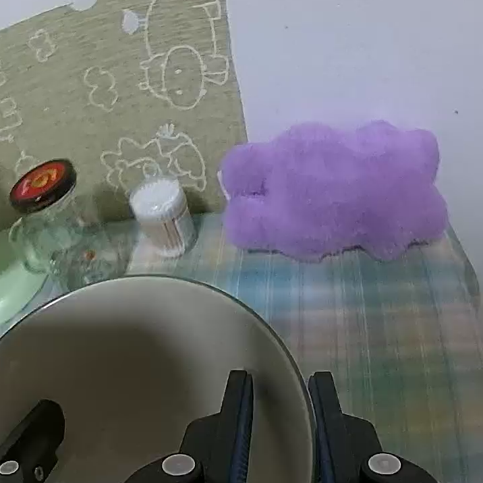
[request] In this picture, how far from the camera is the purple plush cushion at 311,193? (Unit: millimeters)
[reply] 382 millimeters
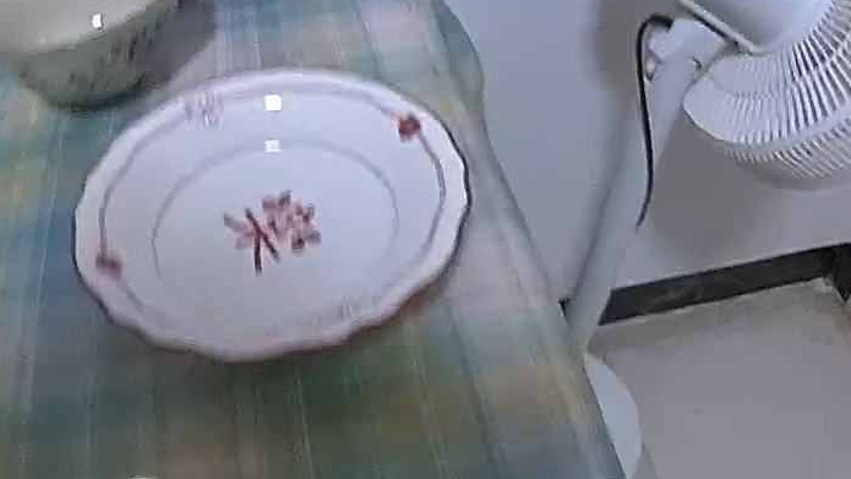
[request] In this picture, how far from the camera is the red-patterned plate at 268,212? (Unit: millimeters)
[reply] 359 millimeters
